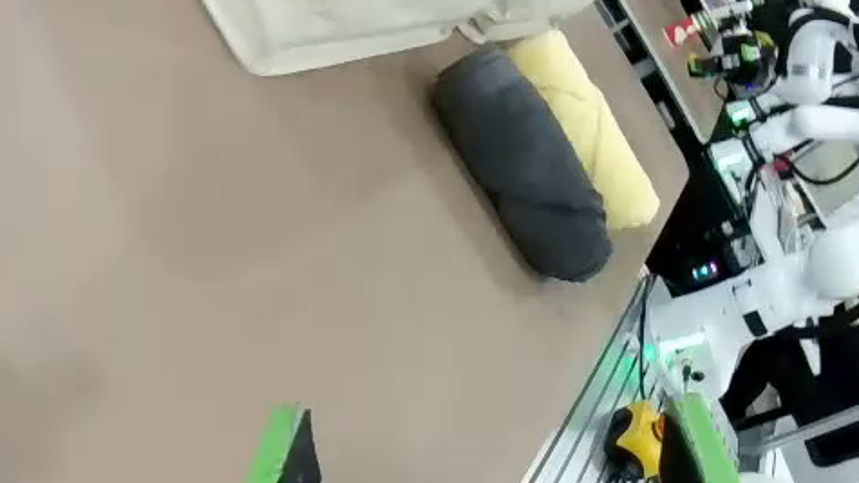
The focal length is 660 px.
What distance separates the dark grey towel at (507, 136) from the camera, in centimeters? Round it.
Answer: 51
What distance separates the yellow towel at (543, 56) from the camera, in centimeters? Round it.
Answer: 65
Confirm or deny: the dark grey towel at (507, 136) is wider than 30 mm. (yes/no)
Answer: yes
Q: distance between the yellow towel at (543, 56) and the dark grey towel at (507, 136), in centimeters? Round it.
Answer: 18
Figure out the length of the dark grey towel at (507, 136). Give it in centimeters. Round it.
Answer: 20
